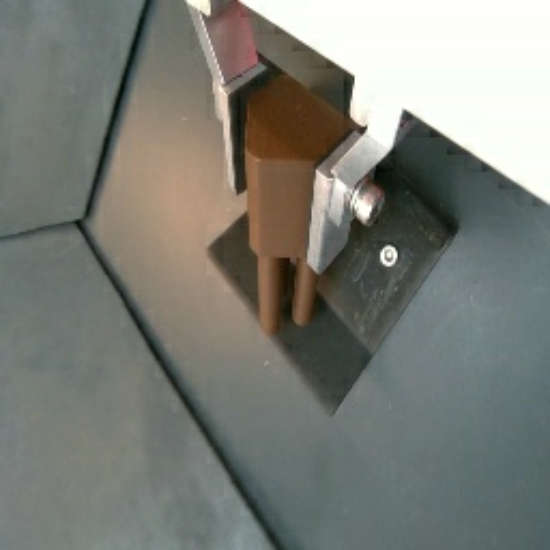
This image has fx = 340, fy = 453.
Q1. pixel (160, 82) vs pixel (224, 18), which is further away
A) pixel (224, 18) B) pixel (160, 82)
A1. B) pixel (160, 82)

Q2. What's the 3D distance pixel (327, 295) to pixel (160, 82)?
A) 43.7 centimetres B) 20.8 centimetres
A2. B) 20.8 centimetres

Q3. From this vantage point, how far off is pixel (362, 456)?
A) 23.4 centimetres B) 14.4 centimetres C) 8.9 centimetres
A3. A) 23.4 centimetres

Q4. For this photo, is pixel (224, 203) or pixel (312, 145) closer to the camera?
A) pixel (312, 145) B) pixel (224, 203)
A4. A) pixel (312, 145)

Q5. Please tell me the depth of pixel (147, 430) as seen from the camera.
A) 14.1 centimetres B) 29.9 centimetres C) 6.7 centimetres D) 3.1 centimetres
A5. B) 29.9 centimetres

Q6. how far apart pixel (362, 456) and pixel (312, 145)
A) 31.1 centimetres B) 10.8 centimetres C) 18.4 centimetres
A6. C) 18.4 centimetres

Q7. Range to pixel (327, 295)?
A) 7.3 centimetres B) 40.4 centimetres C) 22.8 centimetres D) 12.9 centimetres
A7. C) 22.8 centimetres

